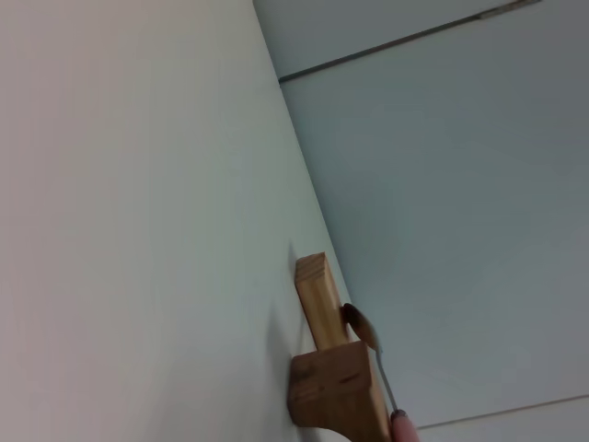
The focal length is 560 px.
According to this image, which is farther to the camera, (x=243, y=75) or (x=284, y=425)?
(x=243, y=75)

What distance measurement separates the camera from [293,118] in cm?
46.7

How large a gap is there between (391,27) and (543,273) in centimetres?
26.2

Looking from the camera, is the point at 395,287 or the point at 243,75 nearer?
the point at 243,75

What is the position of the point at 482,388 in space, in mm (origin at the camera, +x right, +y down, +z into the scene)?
(199, 169, 579)

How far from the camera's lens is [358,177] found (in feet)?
1.60

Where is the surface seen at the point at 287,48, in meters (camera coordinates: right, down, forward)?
(-0.001, -0.138, 0.442)

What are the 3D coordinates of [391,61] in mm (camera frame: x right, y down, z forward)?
(81, -128, 443)

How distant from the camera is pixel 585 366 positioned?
0.56m

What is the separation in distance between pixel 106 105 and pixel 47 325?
2.15 inches

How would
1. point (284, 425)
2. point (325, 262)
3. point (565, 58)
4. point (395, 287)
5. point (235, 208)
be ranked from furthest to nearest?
point (395, 287), point (565, 58), point (325, 262), point (235, 208), point (284, 425)

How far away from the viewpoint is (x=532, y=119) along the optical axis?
45.6 cm

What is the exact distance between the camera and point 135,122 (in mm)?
130

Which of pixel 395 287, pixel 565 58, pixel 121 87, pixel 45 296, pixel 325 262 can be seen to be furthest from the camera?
pixel 395 287

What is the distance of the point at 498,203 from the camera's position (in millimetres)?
488

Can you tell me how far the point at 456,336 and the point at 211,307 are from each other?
45.7cm

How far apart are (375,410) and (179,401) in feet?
0.28

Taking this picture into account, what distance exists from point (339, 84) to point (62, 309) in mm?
396

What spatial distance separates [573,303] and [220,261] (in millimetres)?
468

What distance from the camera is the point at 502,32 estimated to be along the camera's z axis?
42.9 cm

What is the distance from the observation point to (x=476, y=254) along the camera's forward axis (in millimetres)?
511

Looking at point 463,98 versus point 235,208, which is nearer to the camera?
point 235,208

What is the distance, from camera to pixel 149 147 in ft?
0.44
